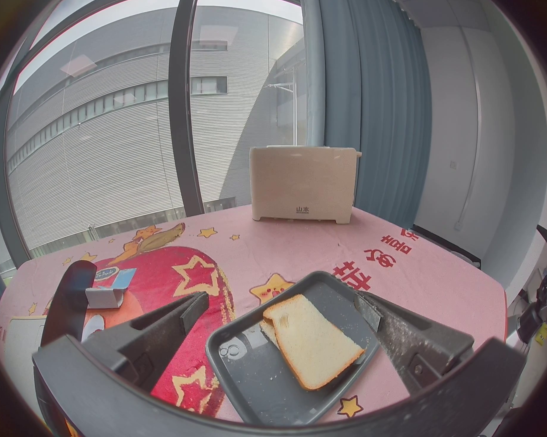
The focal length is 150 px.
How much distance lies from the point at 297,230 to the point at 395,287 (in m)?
0.20

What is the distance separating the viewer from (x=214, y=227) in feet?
1.09

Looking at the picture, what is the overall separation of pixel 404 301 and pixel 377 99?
1.08 meters

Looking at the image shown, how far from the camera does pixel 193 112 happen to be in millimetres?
536

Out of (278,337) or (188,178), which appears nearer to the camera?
(278,337)

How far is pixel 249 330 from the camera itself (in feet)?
0.42

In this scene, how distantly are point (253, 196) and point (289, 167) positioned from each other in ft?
0.33

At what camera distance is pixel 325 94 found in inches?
21.46

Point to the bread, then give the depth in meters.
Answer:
[312, 343], 0.107 meters

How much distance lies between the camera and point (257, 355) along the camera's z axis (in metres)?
0.11

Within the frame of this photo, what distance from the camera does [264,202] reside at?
0.34 metres

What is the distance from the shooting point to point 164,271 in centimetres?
20.3

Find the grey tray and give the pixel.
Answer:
(252, 377)

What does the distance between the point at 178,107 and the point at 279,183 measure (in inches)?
21.85

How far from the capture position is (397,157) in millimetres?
983

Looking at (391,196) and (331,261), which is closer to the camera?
(331,261)

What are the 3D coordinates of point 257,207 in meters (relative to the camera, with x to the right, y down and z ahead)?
(-0.036, -0.024, 0.342)

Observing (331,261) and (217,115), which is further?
(217,115)

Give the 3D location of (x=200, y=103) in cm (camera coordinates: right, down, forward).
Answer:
(-31.2, -49.1, 53.4)
